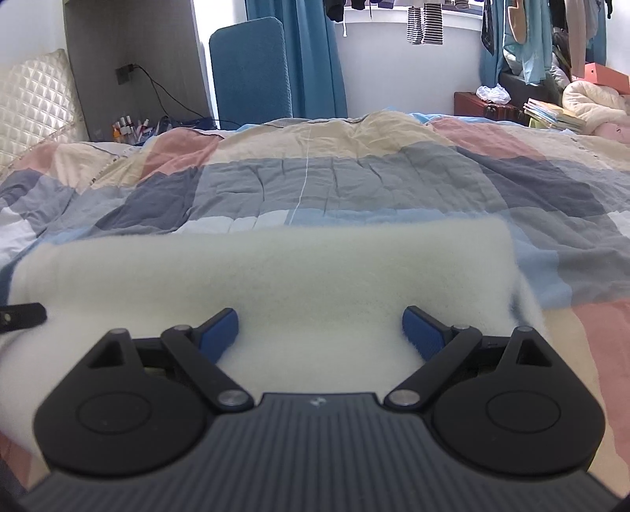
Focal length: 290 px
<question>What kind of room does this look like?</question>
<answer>A bedroom</answer>
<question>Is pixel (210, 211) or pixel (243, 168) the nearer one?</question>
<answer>pixel (210, 211)</answer>
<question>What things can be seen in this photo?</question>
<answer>Bed, patchwork bedding, fluffy white item, blue chair back, curtains, hanging clothes, gripper</answer>
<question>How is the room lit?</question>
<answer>Daylight from a window at the back</answer>
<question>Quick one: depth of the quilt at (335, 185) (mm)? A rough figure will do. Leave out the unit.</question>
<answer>389</answer>
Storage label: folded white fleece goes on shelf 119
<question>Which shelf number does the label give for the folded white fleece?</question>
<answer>Shelf 119</answer>
